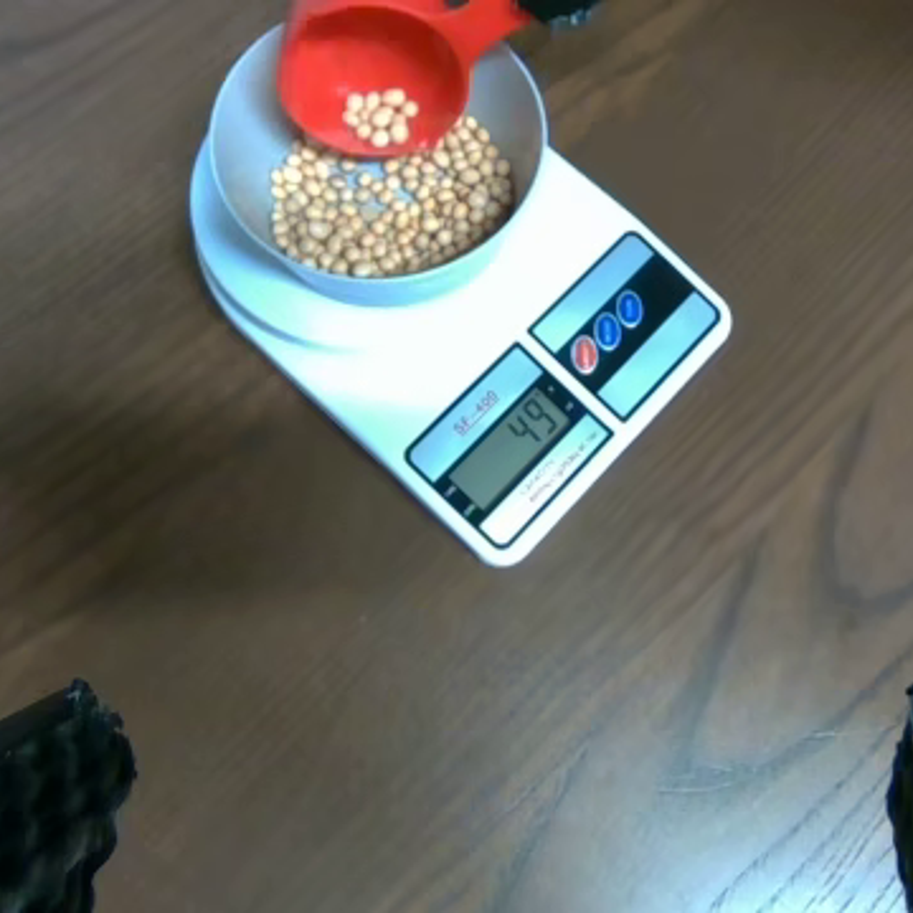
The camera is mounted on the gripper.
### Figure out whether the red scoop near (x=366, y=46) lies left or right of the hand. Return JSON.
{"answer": "left"}

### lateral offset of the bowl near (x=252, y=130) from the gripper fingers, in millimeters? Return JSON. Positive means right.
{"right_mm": -100}

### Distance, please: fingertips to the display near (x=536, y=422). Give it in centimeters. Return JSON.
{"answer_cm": 24.6}

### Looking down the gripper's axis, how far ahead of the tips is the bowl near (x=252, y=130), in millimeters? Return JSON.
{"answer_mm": 265}

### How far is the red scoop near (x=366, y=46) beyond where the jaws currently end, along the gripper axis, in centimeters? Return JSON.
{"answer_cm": 24.2}

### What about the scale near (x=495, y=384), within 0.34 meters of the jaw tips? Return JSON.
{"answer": true}

